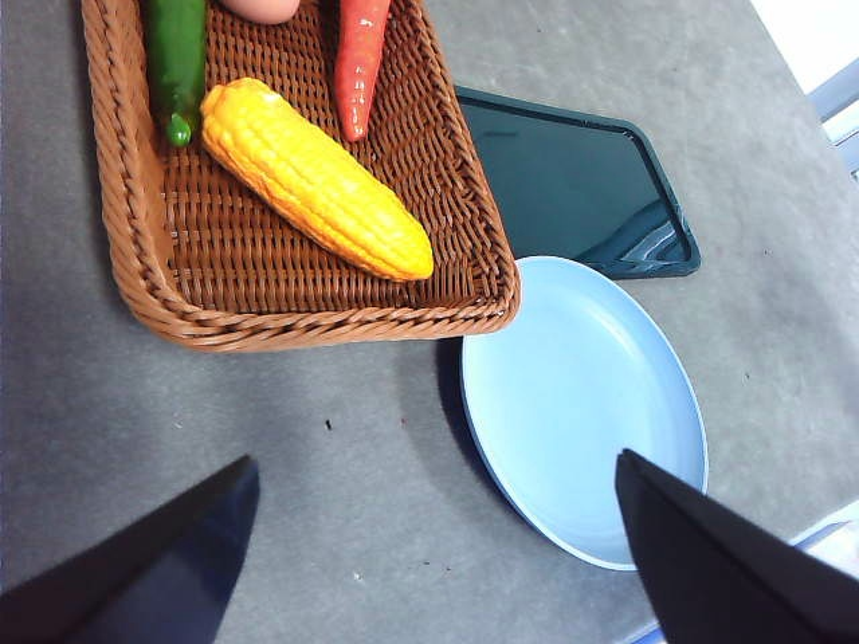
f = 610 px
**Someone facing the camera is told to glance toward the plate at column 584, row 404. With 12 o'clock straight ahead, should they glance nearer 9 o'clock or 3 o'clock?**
9 o'clock

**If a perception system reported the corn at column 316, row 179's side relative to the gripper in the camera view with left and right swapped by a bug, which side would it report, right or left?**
right

